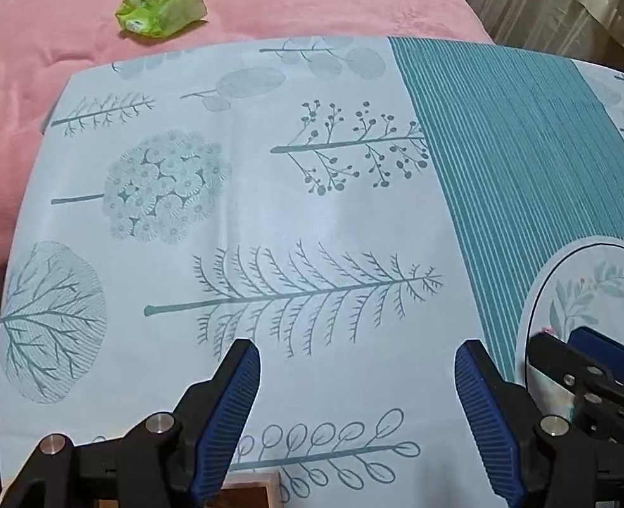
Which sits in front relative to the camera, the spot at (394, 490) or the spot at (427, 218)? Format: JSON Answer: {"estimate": "spot at (394, 490)"}
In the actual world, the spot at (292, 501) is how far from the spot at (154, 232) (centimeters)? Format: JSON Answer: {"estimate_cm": 16.4}
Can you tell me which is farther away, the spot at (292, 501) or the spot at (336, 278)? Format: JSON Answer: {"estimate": "spot at (336, 278)"}
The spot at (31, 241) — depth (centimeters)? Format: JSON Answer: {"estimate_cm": 21.2}
